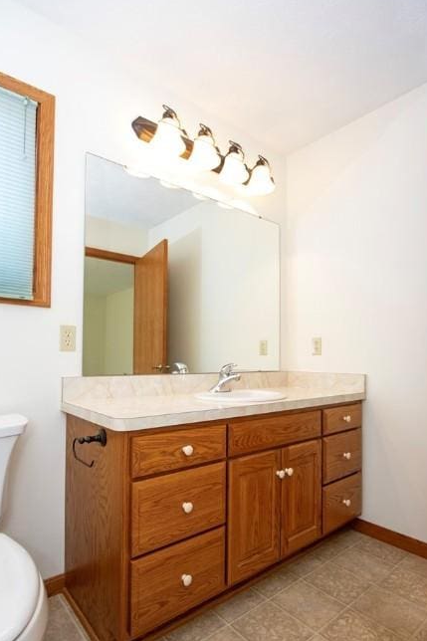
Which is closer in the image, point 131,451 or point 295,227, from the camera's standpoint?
point 131,451

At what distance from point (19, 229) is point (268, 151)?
1661 mm

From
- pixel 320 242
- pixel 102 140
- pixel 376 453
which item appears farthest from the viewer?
pixel 320 242

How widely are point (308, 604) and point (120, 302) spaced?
145 cm

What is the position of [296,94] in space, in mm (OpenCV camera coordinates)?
(425, -1169, 1938)

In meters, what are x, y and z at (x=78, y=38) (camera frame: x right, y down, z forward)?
(-0.58, -1.20, 1.58)

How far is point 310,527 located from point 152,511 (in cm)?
89

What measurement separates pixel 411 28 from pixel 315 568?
2365mm

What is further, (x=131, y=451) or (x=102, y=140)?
(x=102, y=140)

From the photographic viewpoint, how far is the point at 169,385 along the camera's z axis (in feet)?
5.67

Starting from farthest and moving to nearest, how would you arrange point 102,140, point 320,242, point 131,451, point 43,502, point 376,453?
point 320,242 > point 376,453 > point 102,140 > point 43,502 > point 131,451

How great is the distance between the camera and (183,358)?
1.80 metres

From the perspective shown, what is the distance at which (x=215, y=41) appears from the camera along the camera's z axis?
1.61 meters

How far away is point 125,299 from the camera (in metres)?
1.63

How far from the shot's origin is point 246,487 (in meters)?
1.33

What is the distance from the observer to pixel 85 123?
5.15ft

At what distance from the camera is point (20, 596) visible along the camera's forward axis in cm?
76

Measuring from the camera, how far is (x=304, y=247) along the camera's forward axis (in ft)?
7.67

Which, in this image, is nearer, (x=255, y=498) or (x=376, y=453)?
(x=255, y=498)

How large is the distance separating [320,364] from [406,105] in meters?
1.44

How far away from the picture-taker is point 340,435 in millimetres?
1803

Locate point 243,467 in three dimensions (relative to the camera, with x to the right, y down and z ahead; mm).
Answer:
(112, 557, 1323)

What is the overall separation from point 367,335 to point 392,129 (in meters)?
1.09
